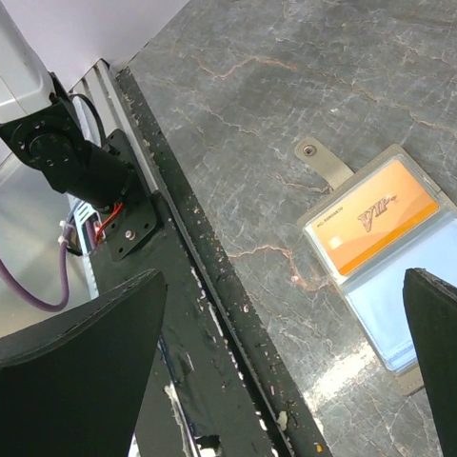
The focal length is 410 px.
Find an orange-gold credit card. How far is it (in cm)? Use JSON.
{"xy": [388, 204], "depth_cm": 30.5}
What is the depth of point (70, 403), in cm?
8.5
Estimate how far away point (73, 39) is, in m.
0.647
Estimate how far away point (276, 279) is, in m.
0.342
